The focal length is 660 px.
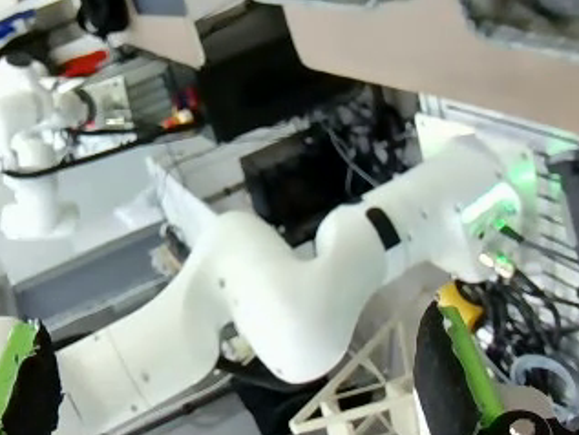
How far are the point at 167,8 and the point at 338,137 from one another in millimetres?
1296

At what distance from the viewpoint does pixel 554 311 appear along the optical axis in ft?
2.791

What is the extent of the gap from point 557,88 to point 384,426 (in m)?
2.493

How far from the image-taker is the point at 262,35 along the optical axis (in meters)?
1.831

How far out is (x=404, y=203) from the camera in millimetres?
827

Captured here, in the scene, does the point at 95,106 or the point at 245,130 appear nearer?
the point at 245,130

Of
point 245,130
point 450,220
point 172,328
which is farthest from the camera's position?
point 245,130

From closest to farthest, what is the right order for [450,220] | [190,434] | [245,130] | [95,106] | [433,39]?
[433,39], [450,220], [245,130], [95,106], [190,434]

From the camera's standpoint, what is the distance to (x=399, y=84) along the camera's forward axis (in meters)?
0.739

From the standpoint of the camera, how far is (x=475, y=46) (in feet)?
1.925

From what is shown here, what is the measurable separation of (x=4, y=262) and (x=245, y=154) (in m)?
3.438

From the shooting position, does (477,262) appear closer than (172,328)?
No

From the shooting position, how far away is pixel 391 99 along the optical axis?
8.321 ft

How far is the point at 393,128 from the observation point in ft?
8.591

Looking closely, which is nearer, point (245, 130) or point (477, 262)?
point (477, 262)

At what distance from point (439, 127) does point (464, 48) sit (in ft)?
1.154

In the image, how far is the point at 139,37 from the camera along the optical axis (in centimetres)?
224.9

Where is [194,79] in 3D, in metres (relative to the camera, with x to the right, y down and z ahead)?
(-0.272, -0.400, 1.906)

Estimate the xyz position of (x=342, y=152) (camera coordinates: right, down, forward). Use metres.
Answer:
(0.240, -0.286, 2.992)

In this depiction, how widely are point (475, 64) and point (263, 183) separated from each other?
239.4cm

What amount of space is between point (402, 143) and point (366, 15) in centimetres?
192.4

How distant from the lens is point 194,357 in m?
0.770

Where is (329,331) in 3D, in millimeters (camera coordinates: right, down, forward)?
(46, 125, 728)
